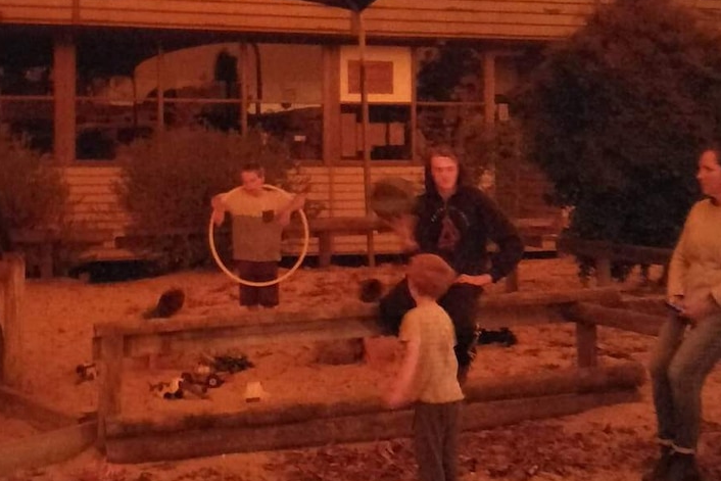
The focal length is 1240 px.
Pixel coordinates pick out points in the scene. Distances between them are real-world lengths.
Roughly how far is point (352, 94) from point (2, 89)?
17.5 ft

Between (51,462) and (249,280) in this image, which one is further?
(249,280)

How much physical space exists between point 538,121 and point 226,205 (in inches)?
169

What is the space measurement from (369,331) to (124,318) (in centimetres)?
520

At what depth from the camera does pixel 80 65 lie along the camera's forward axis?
18.3 meters

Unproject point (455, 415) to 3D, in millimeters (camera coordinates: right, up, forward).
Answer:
(435, -796, 5662)

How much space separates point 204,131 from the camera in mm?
16412

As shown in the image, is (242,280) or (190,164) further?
(190,164)

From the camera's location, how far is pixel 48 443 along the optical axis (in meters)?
6.43

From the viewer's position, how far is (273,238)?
397 inches

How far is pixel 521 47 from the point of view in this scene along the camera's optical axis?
67.2ft

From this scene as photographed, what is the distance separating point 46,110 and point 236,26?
3046 millimetres

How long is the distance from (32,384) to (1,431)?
4.02ft

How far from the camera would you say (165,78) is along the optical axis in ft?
61.1

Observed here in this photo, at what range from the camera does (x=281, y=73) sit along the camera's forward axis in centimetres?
1925

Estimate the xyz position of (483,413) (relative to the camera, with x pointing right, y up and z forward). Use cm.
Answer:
(73, -102, 736)

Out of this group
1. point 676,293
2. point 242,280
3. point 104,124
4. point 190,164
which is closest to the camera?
point 676,293

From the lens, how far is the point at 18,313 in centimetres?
828

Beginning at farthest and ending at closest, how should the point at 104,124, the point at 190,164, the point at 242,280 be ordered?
the point at 104,124
the point at 190,164
the point at 242,280

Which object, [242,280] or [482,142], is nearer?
[242,280]

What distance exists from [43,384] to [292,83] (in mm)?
11025

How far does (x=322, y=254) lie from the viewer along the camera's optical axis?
16.2m

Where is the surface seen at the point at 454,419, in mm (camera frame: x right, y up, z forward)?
(430, -813, 5650)
